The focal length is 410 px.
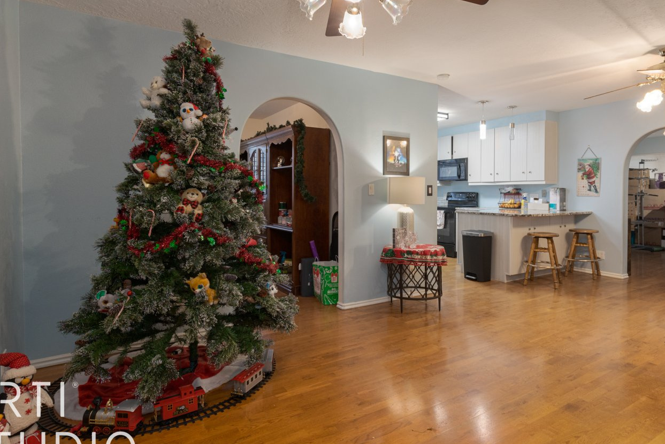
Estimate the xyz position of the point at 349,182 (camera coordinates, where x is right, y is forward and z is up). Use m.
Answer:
(0.19, 4.21, 0.41)

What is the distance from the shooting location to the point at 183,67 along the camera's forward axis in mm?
2504

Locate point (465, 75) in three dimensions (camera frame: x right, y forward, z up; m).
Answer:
(1.48, 4.29, 1.62)

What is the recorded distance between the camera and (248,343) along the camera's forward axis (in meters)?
2.52

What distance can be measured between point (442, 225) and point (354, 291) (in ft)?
12.7

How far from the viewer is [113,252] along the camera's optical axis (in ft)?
8.00

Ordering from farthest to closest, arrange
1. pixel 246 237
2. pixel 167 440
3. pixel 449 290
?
pixel 449 290 → pixel 246 237 → pixel 167 440

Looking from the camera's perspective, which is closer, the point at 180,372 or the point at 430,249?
the point at 180,372

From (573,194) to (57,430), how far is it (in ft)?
21.4

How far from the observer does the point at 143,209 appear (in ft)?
7.56

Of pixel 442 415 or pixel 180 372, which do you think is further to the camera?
pixel 180 372

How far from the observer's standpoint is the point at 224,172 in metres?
2.50

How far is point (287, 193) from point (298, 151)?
0.95m

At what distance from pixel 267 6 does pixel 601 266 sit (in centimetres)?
574

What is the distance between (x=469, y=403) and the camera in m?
2.34

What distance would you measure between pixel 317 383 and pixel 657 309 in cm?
372

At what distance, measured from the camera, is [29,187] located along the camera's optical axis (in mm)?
2946

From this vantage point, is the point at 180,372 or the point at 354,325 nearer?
the point at 180,372

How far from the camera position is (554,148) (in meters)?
6.17

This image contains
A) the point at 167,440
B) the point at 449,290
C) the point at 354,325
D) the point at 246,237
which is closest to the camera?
the point at 167,440

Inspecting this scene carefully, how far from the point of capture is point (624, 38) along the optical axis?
3.11 meters

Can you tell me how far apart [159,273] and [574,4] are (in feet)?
10.4

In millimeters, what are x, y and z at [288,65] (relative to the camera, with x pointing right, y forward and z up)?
(-401, 3801, 1473)
